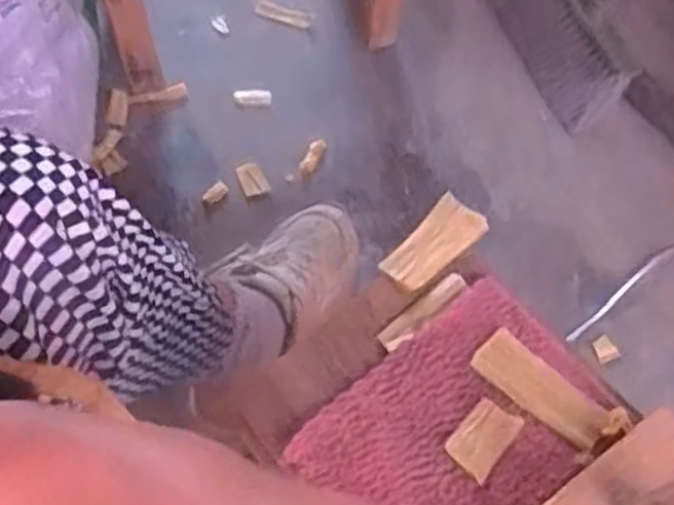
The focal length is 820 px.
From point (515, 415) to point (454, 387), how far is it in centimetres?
3.3

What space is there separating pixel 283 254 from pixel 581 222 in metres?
0.32

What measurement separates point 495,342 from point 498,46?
63.5 centimetres

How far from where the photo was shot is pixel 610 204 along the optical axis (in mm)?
871

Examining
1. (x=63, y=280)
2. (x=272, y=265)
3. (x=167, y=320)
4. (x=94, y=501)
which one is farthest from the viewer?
(x=272, y=265)

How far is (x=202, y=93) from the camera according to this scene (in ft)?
3.22

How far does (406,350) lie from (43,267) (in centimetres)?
18.6

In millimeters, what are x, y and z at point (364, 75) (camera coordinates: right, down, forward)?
(33, -213, 986)

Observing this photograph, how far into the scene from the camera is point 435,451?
404mm

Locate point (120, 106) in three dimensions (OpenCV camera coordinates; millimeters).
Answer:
(-242, -164, 909)

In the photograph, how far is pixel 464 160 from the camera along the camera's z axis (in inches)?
35.20

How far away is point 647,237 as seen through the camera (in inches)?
33.71

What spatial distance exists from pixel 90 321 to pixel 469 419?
0.19 metres

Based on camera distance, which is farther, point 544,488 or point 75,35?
point 75,35

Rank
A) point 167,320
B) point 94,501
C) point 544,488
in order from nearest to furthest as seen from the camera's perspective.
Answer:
point 94,501 < point 544,488 < point 167,320

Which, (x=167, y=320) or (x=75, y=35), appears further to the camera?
(x=75, y=35)

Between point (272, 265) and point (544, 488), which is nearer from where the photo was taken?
point (544, 488)

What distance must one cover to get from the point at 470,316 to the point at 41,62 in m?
0.57

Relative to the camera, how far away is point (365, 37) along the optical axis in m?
0.99

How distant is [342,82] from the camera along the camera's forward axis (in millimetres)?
989

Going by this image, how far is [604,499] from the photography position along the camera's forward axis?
377 millimetres

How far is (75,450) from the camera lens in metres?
0.24

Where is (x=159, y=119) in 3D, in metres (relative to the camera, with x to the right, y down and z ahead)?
(-0.198, -0.149, 0.911)
